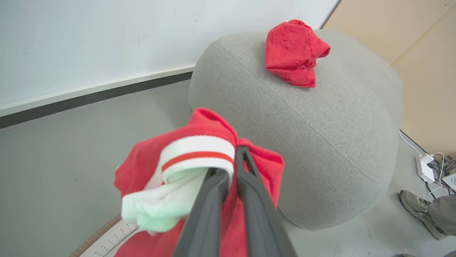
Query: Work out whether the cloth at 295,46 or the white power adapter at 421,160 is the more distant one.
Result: the white power adapter
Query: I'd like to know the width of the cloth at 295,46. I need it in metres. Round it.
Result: 0.12 metres
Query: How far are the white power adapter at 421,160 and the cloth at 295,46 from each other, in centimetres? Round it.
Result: 148 centimetres
